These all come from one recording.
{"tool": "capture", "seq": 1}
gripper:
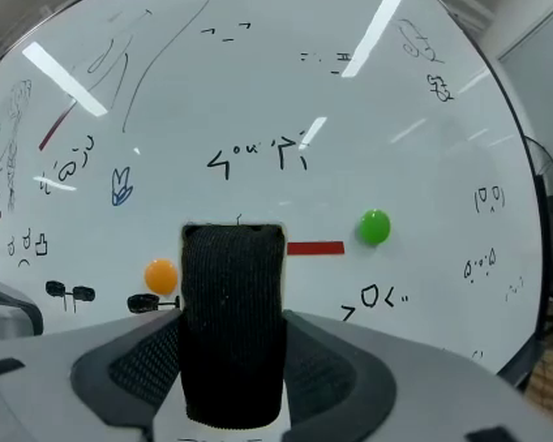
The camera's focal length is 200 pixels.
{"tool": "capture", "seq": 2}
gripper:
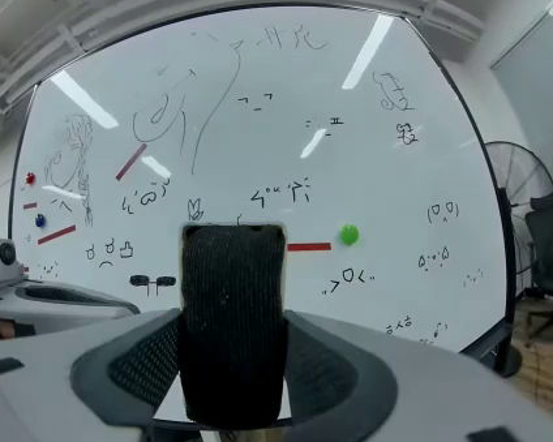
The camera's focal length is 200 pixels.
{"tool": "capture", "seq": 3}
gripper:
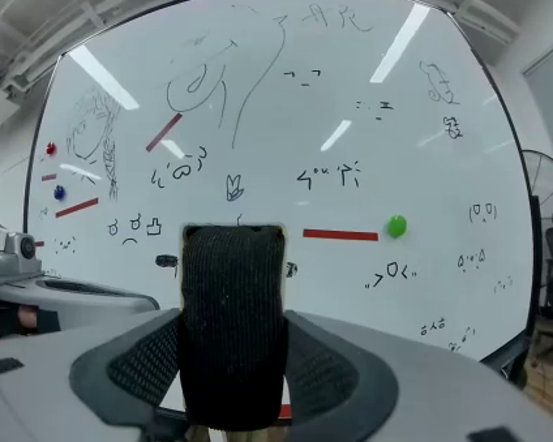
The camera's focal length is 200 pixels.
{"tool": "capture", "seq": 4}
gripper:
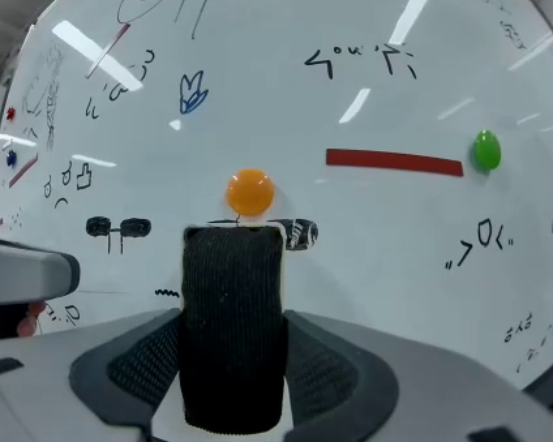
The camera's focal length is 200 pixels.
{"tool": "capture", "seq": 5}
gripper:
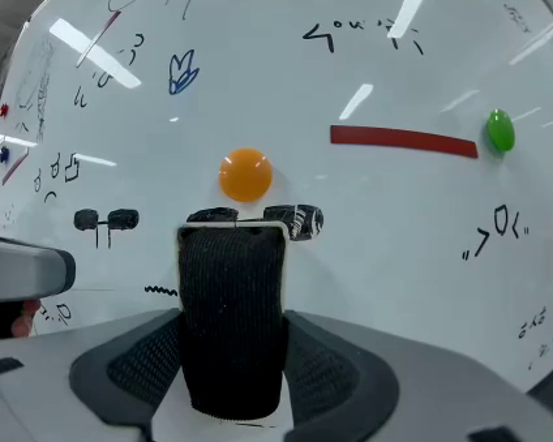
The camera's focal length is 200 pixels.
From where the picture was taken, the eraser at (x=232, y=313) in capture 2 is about 0.079m away.
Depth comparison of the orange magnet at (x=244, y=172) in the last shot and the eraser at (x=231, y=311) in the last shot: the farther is the orange magnet.
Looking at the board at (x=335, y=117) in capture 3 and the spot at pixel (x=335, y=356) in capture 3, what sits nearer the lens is the spot at pixel (x=335, y=356) in capture 3.
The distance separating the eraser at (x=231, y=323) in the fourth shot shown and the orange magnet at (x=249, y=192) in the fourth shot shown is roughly 0.074m.
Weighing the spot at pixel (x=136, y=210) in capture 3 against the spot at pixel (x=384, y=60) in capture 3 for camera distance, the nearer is the spot at pixel (x=136, y=210) in capture 3.
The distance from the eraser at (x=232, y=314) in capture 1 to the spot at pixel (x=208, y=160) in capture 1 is 0.127m.
